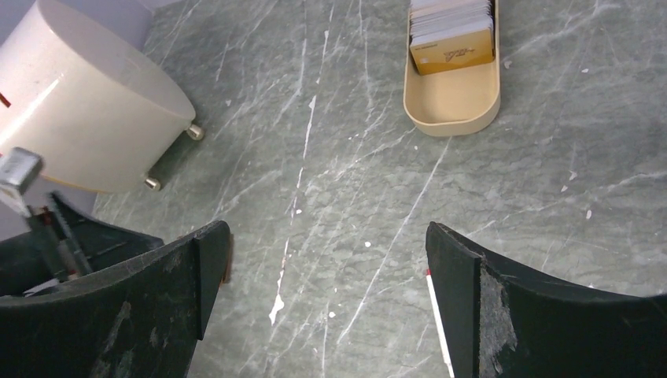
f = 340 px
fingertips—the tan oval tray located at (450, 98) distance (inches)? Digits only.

12.7

